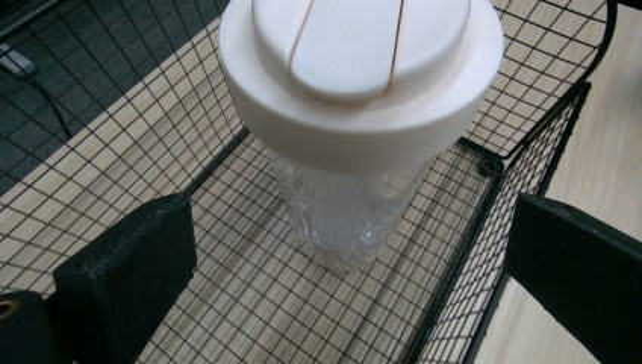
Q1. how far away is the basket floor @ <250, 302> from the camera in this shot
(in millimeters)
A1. The depth is 234mm.

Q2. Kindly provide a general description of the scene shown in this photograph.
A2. A clear container with a white lid stands inside a black wire mesh basket, which rests on a light surface with a wood-grain pattern. Two dark gripper fingers extend into view from the left and right sides. A dark grey floor is visible in the upper left corner.

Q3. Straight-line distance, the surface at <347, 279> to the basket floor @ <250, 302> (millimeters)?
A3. It's about 71mm.

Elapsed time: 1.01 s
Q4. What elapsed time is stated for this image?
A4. The stated elapsed time is 1.01 s.

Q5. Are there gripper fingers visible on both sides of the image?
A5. Yes, on both sides.

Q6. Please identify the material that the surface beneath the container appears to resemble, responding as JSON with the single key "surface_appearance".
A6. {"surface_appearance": "light wood grain"}

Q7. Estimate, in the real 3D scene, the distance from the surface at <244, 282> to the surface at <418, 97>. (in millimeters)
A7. Roughly 201mm.

